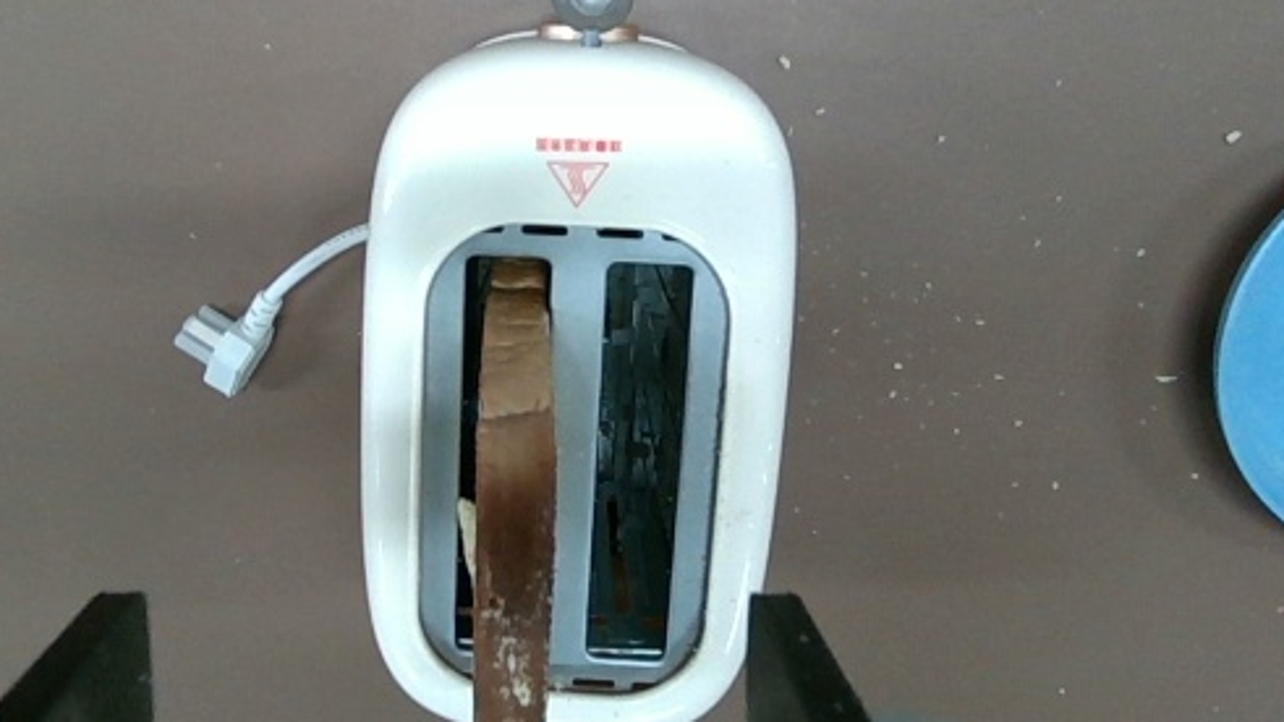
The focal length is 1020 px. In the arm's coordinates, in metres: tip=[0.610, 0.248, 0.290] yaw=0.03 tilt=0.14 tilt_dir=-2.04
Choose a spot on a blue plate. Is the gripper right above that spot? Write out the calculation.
Blue plate: pixel (1282, 323)
Going straight down, the gripper lands at: (496, 415)
Error right in the picture ≈ 0.326 m
Error up in the picture ≈ -0.044 m (as if seen from straight overhead; perspective puts the point's pixel above the landing spot)
Picture right, in the arm's axes = (cos(yaw), sin(yaw)) = (cos(0.03), sin(0.03)) = (1.000, 0.030)
Picture up, in the arm's axes = (-sin(yaw), cos(yaw)) = (-0.030, 1.000)
Move = error right × picture right + error up × picture up = 0.326 × (1.000, 0.030) + (-0.044) × (-0.030, 1.000) = (0.327, -0.034) m
Goal = tip + move = (0.610, 0.248) + (0.327, -0.034) = (0.937, 0.214) m
Distance to move = √(0.327² + (-0.034)²) = 0.329 m
Lined up (within 0.02 m)? 0.329 ≥ 0.02, so no
